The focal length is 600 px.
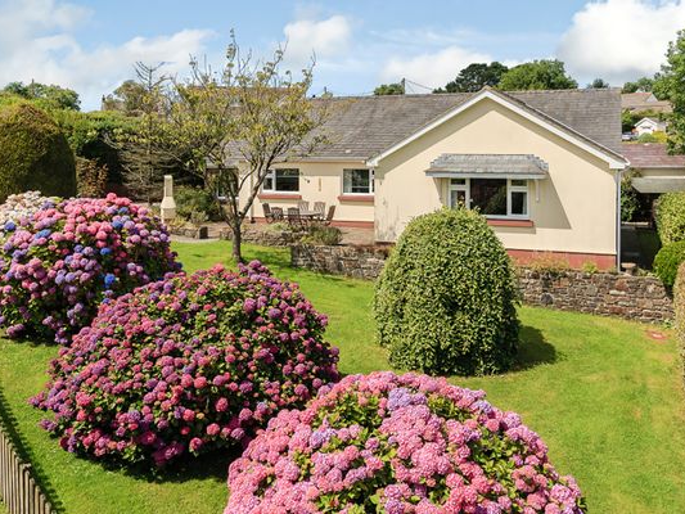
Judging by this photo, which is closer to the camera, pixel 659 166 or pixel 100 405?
pixel 100 405

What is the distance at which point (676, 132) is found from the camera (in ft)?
93.2

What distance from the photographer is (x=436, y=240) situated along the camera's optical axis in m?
11.5

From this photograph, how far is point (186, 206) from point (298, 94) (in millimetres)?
11628

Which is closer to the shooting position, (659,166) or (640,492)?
(640,492)

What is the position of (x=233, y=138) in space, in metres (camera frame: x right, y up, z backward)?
(-3.51, 3.82, -19.30)

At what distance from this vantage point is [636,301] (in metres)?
16.2

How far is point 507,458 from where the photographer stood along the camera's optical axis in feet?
16.0

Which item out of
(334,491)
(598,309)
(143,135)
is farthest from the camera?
(143,135)

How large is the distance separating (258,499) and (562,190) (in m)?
18.5

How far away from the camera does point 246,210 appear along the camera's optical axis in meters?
19.5

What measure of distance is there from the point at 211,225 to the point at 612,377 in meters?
20.8

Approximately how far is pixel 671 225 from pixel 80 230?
1657cm

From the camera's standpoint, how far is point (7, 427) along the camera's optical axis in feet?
28.4

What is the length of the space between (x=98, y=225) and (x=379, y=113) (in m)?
21.8

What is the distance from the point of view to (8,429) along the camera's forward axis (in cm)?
858

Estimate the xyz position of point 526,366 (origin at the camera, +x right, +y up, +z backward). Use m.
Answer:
(3.72, -2.22, -11.98)

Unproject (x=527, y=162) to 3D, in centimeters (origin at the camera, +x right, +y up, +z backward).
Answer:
(650, 332, -2078)

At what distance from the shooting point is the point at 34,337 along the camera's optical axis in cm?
1235

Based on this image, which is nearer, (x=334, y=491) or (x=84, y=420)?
(x=334, y=491)

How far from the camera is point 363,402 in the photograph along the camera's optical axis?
504 centimetres

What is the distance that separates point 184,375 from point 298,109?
1345 cm

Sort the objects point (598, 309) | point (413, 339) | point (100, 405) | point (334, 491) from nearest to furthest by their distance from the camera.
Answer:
1. point (334, 491)
2. point (100, 405)
3. point (413, 339)
4. point (598, 309)
